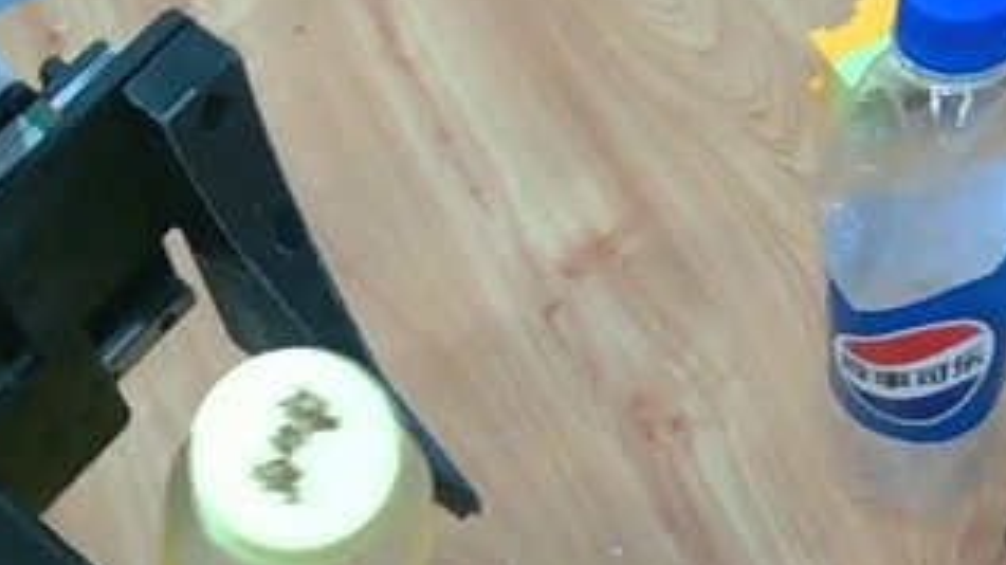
Query: If you rotated this photo by 180 degrees, would the bottle at (953, 131) be the higher of the two, compared with the yellow cap at (299, 458)?
Result: no
Query: If the gripper drifted off the blue cap at (963, 14) and ended up over the yellow cap at (299, 458), which way did it drift, right or left?
Result: left
Query: If a caption for this image read 'the blue cap at (963, 14) is on the right, the yellow cap at (299, 458) is on the left', would the caption contain an error?
Result: no
